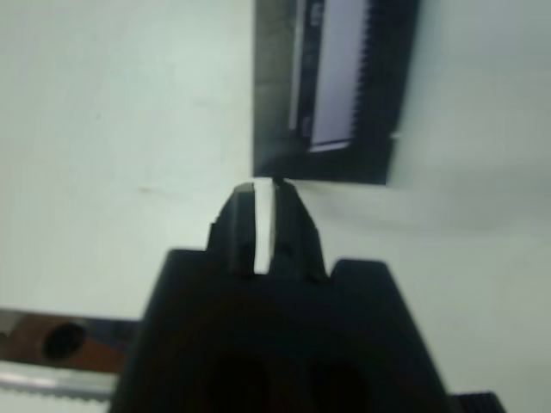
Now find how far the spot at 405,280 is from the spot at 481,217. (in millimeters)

roughly 42 mm

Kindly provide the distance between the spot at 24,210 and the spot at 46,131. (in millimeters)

roughly 68 mm

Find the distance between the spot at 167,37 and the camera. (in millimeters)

roughly 118 mm

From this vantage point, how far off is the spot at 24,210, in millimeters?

roughly 180 mm

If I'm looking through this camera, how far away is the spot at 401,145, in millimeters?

roughly 105 mm

